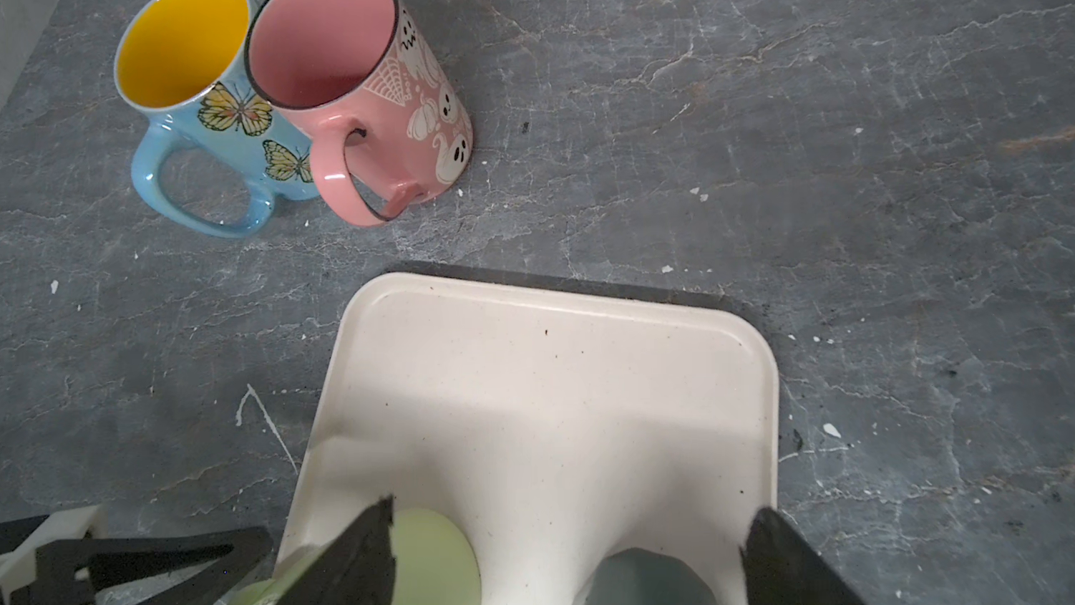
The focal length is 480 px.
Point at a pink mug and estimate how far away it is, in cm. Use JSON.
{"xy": [331, 18], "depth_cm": 27.8}
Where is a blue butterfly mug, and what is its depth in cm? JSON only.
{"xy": [182, 81], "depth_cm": 30.0}
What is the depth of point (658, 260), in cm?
30.7
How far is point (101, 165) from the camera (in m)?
0.403
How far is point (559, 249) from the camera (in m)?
0.319
